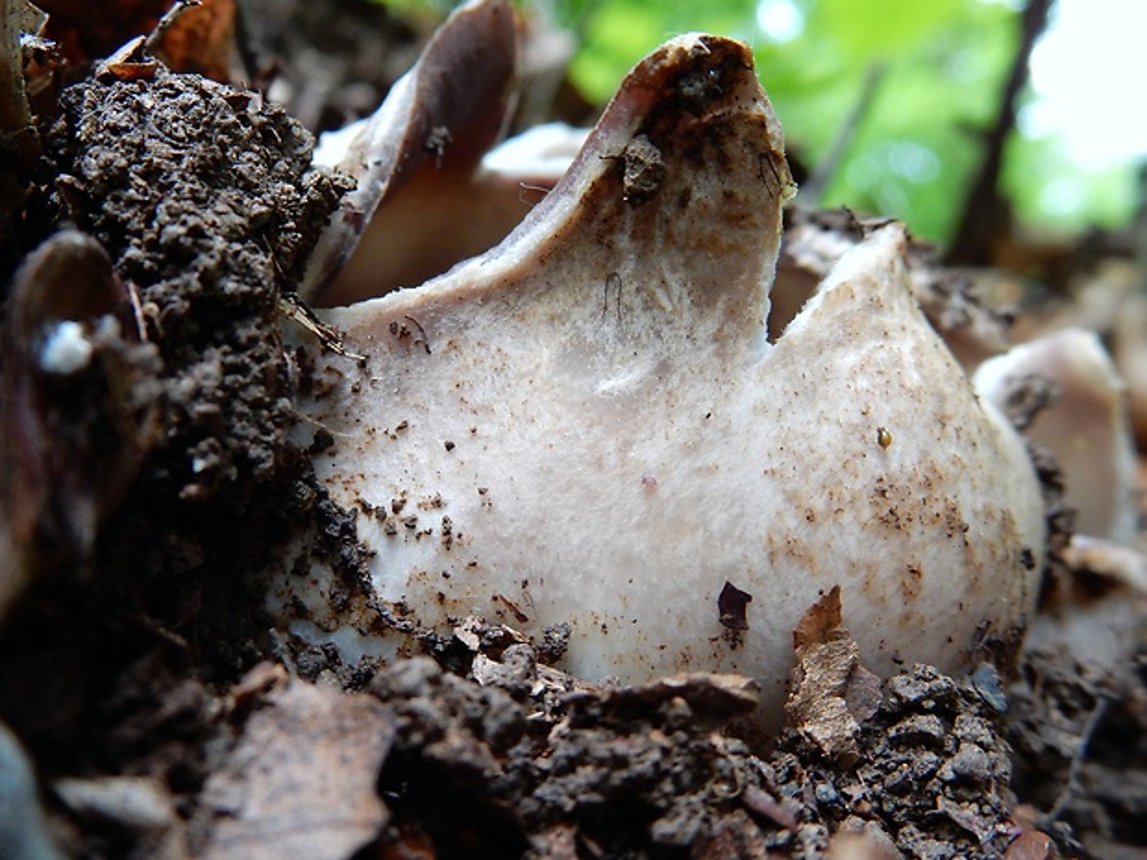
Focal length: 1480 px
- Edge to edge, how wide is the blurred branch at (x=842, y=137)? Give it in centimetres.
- About 0.6 centimeters
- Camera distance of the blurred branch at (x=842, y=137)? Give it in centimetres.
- About 55.0 centimeters
